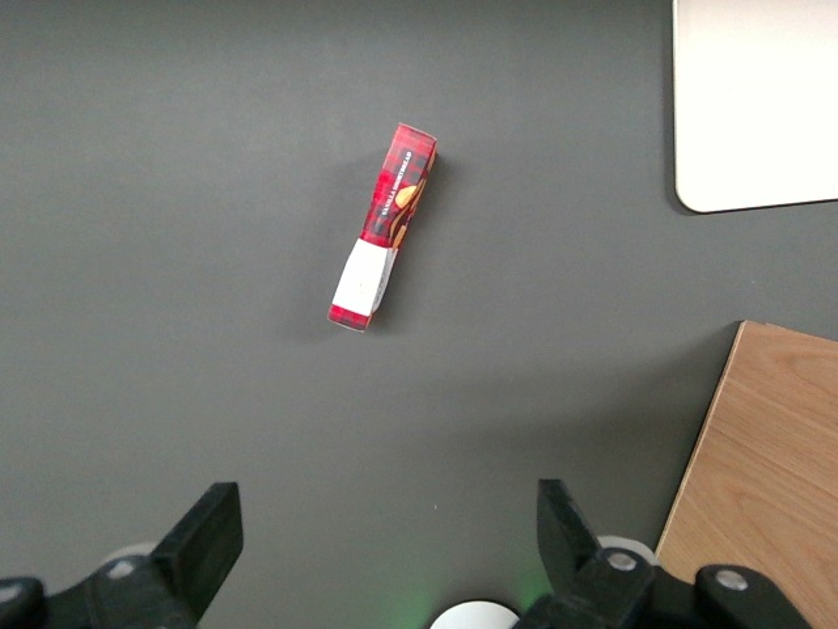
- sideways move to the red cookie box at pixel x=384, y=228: left by 2.4 cm
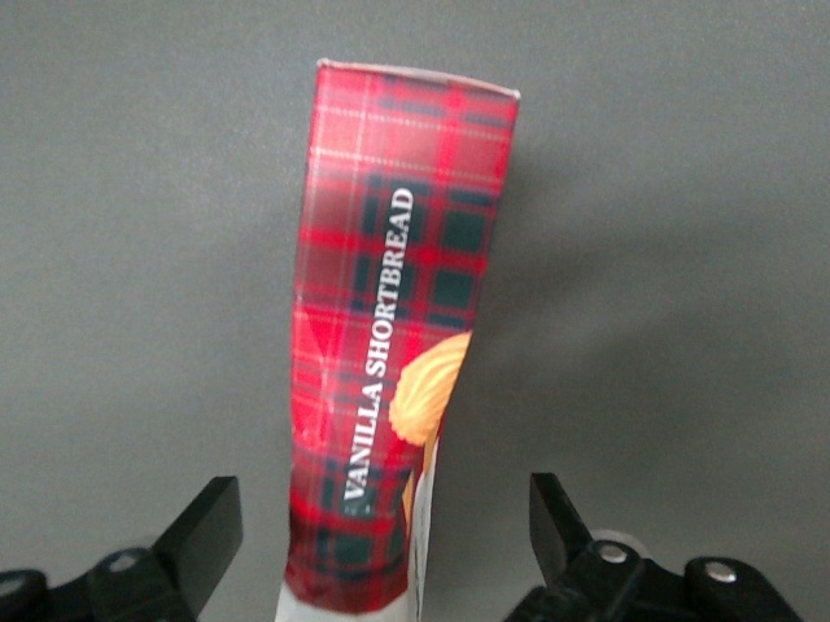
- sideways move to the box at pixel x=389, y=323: right by 0.6 cm
